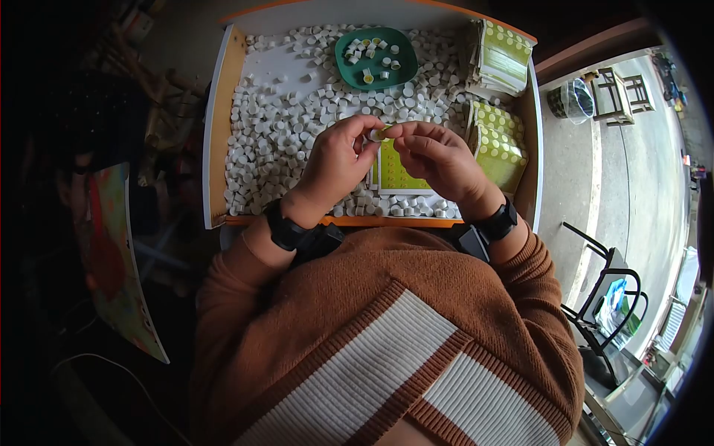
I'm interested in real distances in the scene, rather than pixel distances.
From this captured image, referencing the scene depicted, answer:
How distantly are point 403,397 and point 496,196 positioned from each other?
0.242 metres

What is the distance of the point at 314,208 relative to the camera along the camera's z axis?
25.0 cm

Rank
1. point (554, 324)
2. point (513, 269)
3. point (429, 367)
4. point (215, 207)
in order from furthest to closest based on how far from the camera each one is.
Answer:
1. point (215, 207)
2. point (513, 269)
3. point (554, 324)
4. point (429, 367)

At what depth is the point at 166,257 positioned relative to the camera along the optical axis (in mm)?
676

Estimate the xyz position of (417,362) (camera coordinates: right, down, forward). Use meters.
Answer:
(0.038, 0.100, 0.149)

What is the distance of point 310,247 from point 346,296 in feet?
0.337

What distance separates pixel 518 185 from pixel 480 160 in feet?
0.354

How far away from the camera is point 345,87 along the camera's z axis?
340mm

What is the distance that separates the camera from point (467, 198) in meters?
0.257

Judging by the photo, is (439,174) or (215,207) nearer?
(439,174)

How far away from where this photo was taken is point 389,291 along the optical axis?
207mm

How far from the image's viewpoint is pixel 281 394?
0.429ft

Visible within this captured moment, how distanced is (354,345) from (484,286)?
14.4 cm

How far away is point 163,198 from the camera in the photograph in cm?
72.1

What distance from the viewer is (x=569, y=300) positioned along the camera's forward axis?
43.38 inches

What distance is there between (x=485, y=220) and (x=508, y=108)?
273mm

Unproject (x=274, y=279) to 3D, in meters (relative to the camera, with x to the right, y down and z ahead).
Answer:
(-0.117, 0.063, 0.271)

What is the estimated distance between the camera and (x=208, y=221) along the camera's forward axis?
1.033 feet

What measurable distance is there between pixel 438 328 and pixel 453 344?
21mm

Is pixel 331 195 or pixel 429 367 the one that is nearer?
pixel 429 367

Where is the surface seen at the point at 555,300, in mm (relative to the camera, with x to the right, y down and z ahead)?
(257, 95, 221)

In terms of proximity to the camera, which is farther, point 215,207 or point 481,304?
point 215,207

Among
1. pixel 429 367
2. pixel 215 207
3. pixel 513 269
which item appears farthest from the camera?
pixel 215 207
